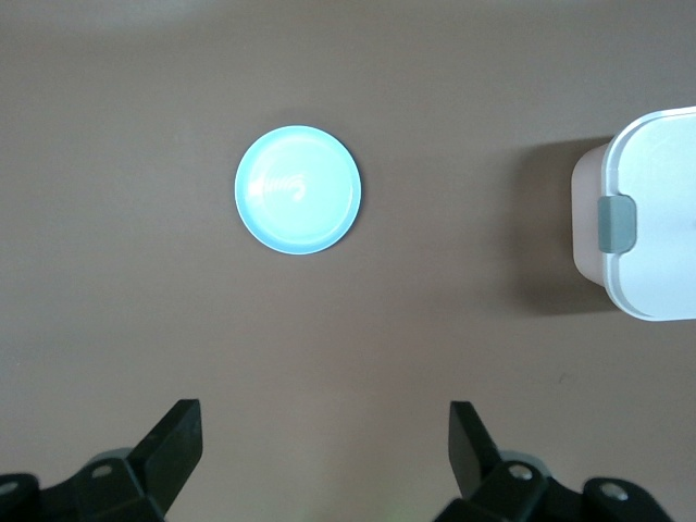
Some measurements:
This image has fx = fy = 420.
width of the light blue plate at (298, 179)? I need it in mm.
Around 184 mm.
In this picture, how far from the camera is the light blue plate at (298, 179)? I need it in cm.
Around 62.2 cm.
